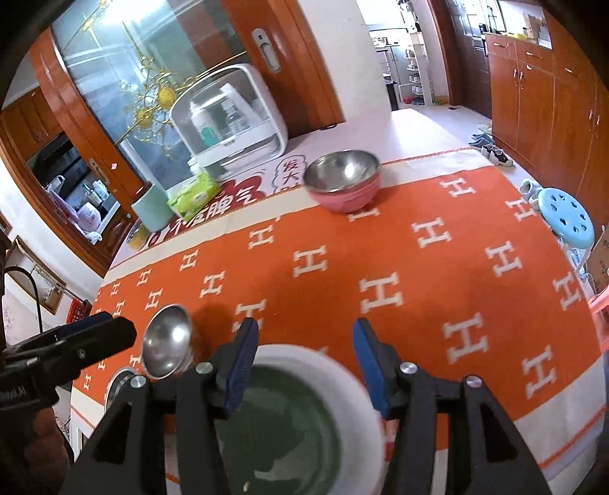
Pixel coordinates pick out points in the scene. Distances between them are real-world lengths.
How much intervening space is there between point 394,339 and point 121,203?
1170mm

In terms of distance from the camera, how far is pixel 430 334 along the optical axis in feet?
0.673

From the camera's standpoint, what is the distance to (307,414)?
0.584 feet

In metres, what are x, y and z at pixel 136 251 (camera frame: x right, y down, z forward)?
(-0.530, -0.033, 0.591)

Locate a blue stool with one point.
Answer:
[567,217]

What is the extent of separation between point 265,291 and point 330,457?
225mm

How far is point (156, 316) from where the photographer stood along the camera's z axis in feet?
0.938

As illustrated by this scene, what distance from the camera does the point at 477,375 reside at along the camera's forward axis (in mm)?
159

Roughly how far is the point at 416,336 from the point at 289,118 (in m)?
0.671

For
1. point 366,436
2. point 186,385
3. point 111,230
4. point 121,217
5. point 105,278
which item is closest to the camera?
point 186,385

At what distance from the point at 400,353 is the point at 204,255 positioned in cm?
37.8

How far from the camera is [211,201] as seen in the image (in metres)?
0.566

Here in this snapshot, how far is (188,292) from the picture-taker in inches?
14.79

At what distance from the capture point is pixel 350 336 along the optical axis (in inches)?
9.36

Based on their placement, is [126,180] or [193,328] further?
[126,180]

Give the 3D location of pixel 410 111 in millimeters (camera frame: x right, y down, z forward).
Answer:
(311, -445, 532)

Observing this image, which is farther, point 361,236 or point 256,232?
point 256,232

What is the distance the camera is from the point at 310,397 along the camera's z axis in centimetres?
18.4
